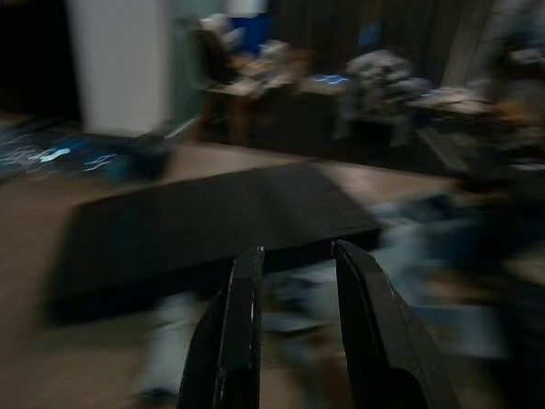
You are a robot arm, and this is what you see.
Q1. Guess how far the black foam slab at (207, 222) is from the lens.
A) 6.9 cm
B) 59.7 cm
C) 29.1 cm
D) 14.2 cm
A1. C)

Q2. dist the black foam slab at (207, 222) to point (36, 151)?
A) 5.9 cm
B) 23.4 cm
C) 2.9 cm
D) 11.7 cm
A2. B)

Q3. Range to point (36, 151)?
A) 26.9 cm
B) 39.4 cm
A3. B)

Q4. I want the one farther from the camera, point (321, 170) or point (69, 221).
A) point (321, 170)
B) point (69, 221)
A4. A)

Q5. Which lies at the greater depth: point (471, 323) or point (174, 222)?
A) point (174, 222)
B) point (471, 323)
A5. A)

